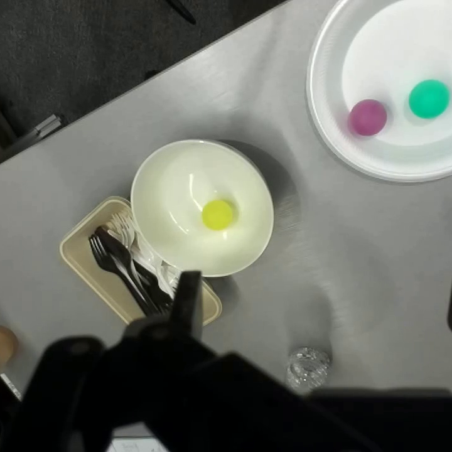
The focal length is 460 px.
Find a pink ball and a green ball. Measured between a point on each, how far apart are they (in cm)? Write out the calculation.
Pink ball: at (368, 117), depth ≈ 49.6 cm
Green ball: at (429, 99), depth ≈ 47.2 cm
Difference across the image ≈ 5.7 cm
Depth difference = 49.6 - 47.2 = 2.4 cm
Distance = √(difference across the image² + depth difference²) = √(5.7² + 2.4²) = 6.2 cm
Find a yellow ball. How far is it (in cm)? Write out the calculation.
Position in the image: (217, 215)
Opposite edges: (201, 215), (235, 215)
Apparent size = 235 - 201 = 34 px
True size ≈ 4.2 cm
Distance = focal length · true size / apparent size = 460 · 4.2 / 34 = 56.8 cm
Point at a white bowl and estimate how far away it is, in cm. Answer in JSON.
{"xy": [164, 195], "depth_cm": 59.4}
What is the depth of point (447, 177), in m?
0.53
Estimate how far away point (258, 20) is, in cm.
50.9
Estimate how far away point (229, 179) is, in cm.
58.3
